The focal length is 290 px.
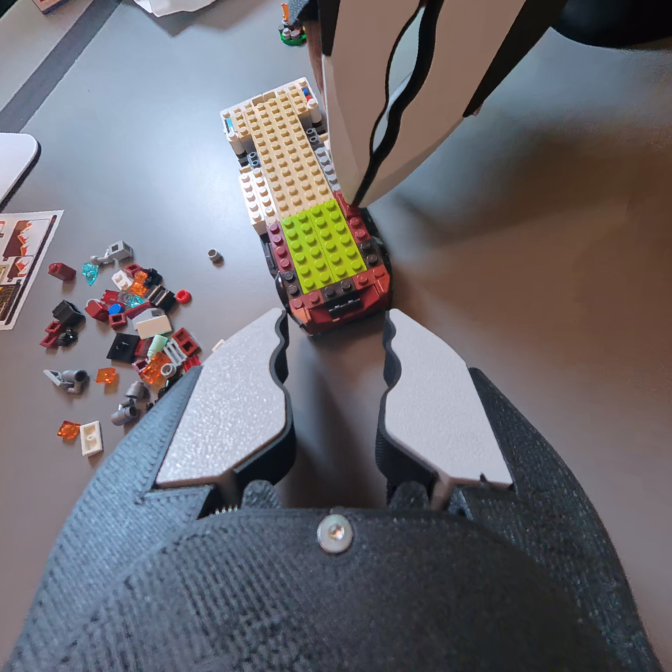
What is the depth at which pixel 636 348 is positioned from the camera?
129 mm

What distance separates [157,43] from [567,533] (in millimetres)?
453

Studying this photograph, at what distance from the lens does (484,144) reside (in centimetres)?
18.0

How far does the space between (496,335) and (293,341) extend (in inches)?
4.01

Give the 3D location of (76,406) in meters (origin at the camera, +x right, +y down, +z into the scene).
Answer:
(-0.147, 0.040, 0.167)

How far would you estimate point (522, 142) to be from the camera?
0.574 feet

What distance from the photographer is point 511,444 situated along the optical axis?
0.070m

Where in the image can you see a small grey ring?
(214, 254)

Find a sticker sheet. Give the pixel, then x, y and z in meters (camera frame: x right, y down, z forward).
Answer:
[17,266], at (-0.230, -0.050, 0.213)

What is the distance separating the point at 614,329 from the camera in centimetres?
13.3

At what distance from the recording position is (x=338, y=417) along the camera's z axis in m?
0.142

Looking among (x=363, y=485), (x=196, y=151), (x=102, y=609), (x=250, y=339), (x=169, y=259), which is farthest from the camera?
(x=196, y=151)

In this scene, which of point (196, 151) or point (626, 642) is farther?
point (196, 151)

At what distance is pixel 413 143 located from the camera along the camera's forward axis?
125 mm

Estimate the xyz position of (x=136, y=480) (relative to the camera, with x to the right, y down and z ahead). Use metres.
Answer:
(-0.041, 0.030, 0.062)

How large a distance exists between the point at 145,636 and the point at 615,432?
0.529ft

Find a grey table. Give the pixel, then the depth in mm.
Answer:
[518,323], 142 mm

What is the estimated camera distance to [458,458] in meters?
0.067

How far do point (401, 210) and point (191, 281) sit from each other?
0.446 ft

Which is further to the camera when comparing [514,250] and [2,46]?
[2,46]

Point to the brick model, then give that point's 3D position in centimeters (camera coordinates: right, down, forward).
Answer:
(320, 247), at (-0.8, -4.5, 14.8)
